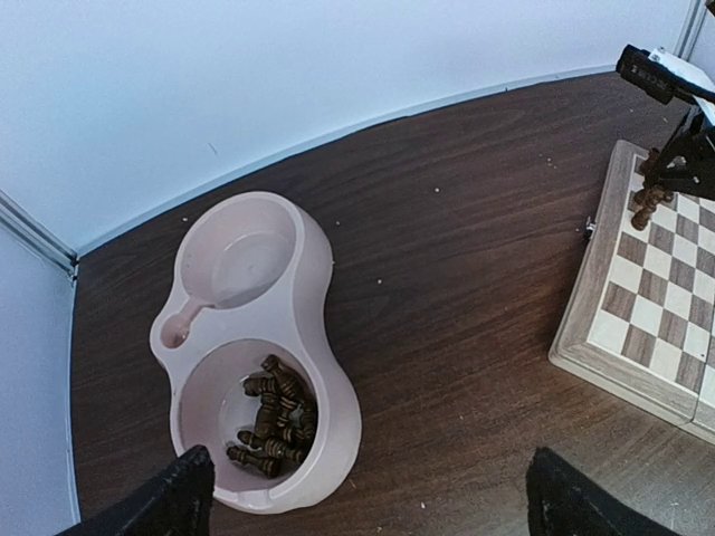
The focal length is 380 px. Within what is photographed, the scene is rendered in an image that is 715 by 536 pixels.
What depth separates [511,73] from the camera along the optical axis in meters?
0.47

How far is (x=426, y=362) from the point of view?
1.008ft

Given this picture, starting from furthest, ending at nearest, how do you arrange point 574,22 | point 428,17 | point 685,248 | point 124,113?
point 574,22, point 428,17, point 124,113, point 685,248

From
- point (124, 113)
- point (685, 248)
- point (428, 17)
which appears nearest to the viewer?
point (685, 248)

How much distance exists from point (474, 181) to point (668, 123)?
0.34 m

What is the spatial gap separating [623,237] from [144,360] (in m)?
0.51

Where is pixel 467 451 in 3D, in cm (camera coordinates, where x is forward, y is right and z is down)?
(26.7, 7.8, 13.5)

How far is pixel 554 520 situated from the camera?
7.4 centimetres

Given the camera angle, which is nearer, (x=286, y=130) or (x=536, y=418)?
(x=536, y=418)

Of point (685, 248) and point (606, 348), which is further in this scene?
point (685, 248)

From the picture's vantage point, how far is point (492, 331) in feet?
1.02

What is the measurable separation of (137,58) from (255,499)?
17.32 inches

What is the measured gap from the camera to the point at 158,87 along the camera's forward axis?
0.35m

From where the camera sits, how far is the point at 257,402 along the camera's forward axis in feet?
1.01

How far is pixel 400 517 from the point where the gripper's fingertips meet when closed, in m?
0.21

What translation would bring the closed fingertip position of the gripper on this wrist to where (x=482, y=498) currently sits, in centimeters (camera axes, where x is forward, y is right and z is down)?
(15.4, 8.7, 11.6)

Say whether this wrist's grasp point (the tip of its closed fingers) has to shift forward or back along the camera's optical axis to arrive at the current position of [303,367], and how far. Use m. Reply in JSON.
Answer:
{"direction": "forward", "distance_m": 0.184}

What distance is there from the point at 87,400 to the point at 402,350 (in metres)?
0.36

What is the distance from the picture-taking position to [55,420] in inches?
12.62

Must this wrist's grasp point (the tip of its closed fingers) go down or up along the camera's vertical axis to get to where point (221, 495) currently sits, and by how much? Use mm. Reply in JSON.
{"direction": "down", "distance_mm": 105}

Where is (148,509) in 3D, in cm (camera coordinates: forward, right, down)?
(6.0, -4.6, 4.9)

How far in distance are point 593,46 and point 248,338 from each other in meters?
0.65

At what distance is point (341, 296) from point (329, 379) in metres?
0.10

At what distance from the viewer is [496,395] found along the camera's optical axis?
284mm

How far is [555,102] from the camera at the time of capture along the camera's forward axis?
437mm

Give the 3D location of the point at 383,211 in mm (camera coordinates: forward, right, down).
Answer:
(389, 17, -70)
